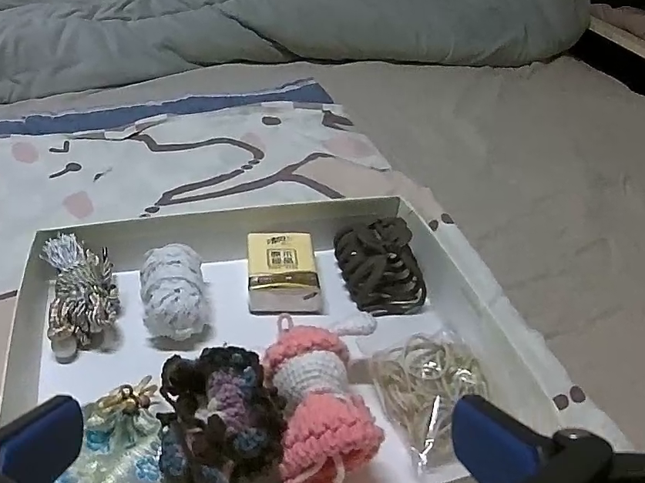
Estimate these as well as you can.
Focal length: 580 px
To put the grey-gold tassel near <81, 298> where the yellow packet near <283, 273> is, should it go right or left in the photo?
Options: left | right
right
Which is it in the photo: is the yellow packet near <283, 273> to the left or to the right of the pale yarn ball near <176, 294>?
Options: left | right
right
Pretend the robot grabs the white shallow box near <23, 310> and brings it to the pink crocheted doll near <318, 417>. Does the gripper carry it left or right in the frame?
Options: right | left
right
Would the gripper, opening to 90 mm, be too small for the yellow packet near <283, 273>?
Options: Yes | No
No
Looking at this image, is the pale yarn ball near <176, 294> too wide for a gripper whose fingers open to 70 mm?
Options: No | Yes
No
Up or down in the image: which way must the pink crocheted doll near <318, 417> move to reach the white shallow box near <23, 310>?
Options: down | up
up
